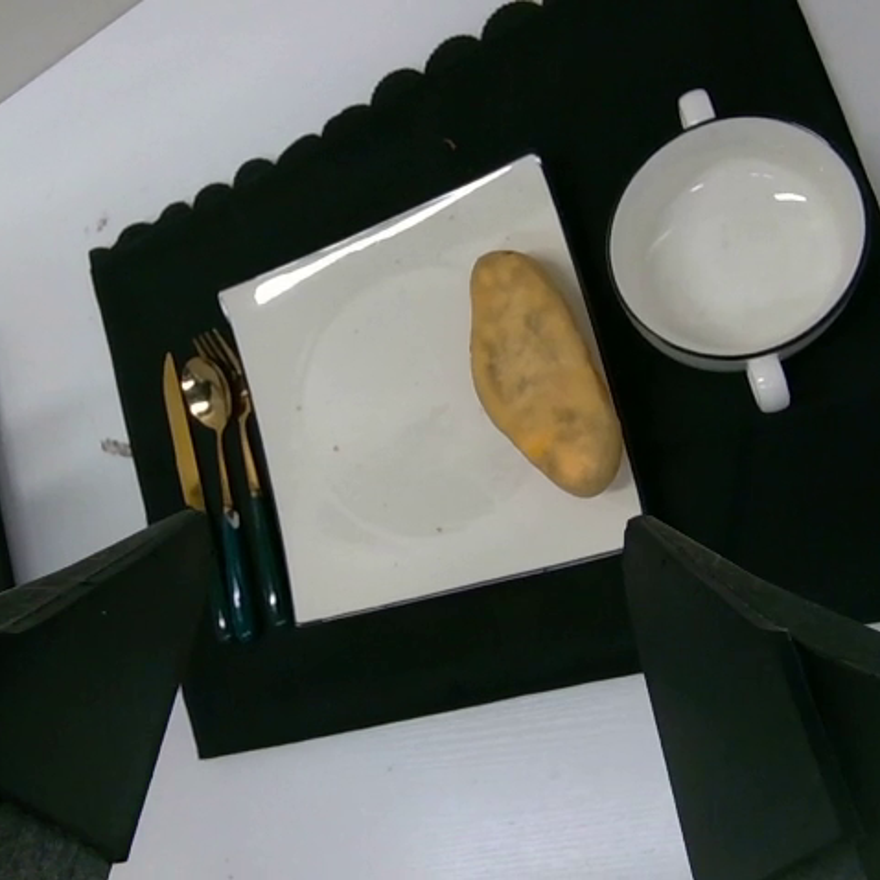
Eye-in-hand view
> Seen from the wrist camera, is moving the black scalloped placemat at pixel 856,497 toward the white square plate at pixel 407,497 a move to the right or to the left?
left
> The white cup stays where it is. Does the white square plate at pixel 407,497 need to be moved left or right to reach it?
right
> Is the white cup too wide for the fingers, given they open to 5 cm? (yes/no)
Yes
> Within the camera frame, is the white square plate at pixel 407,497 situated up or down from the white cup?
down
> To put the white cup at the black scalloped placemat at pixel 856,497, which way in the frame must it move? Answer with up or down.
down
